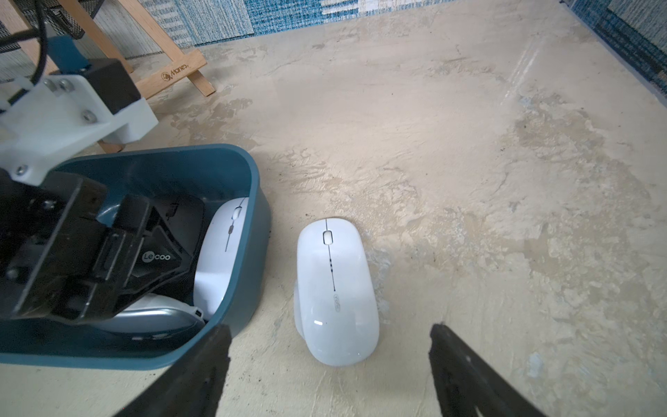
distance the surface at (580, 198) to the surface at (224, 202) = 0.352 m
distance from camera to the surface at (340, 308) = 0.168 m
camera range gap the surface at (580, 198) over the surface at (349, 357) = 0.046 m
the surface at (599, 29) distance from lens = 0.374 m
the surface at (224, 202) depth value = 0.268 m
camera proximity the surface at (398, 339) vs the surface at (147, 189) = The surface at (398, 339)
